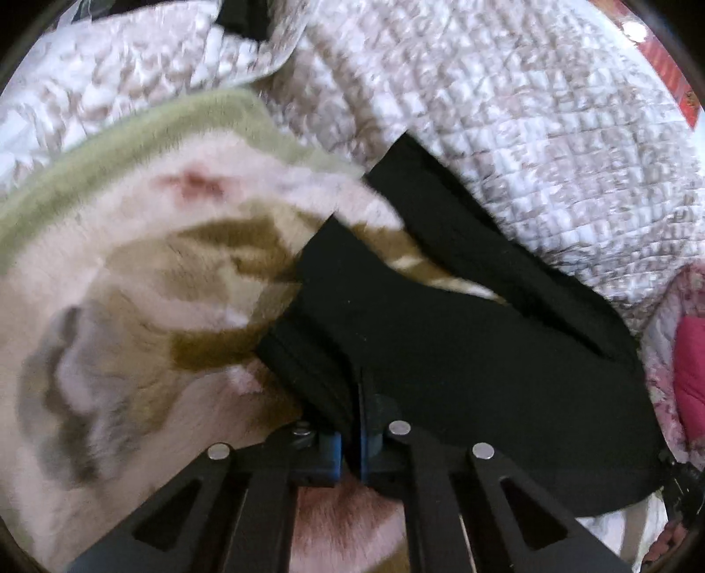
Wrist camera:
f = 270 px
need distance the plush patterned blanket at (132, 273) to the grey-white quilted cover at (507, 110)
A rough figure will do. Answer: 41 cm.
How far apart are pixel (289, 239) and pixel (366, 500) in real space, point to point? A rough figure will do. Answer: 15 cm.
Can you tell how far the plush patterned blanket at (132, 273) is from the camera? A rough figure will do. Answer: 10 cm.
Checking: how far is pixel (499, 271) from my camera right now? A rough figure will do. Answer: 23 cm.
what is distance of the grey-white quilted cover at (507, 110) to the camera
A rough figure will do. Answer: 23 cm.
Let me know the depth of pixel (189, 275). A rough figure will do. Answer: 11 cm.
Find which of pixel (289, 239) and pixel (365, 412) lies farther from the camera. Answer: Pixel (289, 239).
Report the depth value at pixel (530, 303). A rough figure will do. Answer: 23 cm.
